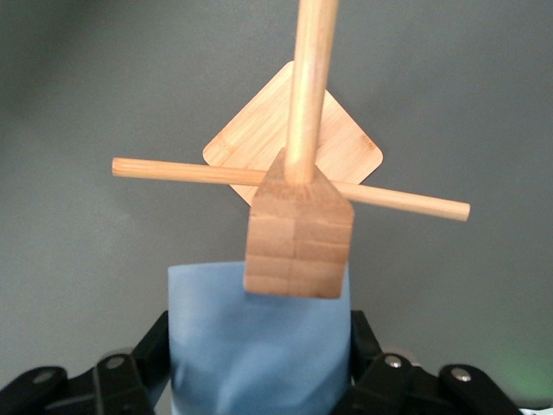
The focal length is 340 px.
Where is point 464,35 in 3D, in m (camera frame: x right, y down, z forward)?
(0.214, -0.201, 0.382)

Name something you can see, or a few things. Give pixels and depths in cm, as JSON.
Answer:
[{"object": "cup", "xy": [259, 346], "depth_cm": 11.3}]

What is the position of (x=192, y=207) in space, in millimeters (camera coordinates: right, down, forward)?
(-112, -1, 431)

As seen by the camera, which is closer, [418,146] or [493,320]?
[418,146]

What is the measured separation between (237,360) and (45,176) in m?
0.435

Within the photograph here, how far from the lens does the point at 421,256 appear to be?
1.437 feet

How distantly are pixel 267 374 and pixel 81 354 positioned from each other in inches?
19.23

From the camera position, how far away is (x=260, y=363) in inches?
4.44

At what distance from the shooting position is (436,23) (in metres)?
0.380

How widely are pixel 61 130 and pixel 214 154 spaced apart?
197mm

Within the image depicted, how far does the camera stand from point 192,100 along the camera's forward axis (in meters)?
0.403

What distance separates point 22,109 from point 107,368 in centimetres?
43.7

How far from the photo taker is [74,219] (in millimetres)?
438

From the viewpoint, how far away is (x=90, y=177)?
42.6cm

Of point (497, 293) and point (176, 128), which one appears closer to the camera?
point (176, 128)

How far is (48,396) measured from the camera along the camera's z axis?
96 millimetres

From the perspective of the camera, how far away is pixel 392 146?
41.0 cm

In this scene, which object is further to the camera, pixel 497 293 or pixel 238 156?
pixel 497 293
